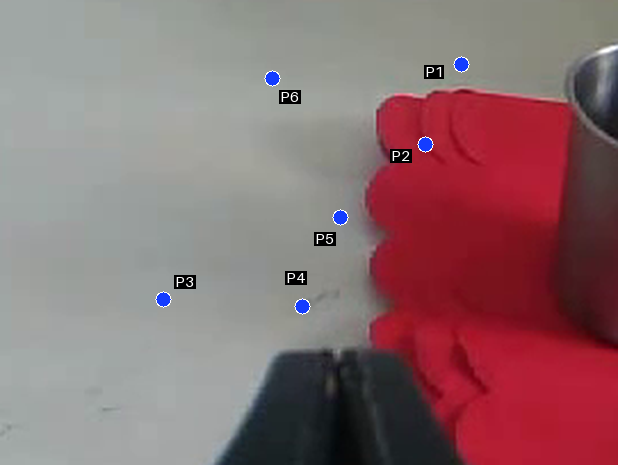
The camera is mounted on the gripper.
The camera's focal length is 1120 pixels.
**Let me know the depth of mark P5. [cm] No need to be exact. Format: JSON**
{"value_cm": 42}

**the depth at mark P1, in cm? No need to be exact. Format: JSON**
{"value_cm": 51}

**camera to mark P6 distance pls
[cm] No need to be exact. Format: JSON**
{"value_cm": 49}

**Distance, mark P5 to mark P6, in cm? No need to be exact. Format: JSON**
{"value_cm": 10}

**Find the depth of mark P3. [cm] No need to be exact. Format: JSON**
{"value_cm": 38}

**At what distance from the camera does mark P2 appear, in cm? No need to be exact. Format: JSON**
{"value_cm": 43}

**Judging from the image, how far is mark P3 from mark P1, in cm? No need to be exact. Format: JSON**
{"value_cm": 20}

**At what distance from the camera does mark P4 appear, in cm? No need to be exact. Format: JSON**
{"value_cm": 38}

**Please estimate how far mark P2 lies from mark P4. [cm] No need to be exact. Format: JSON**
{"value_cm": 9}

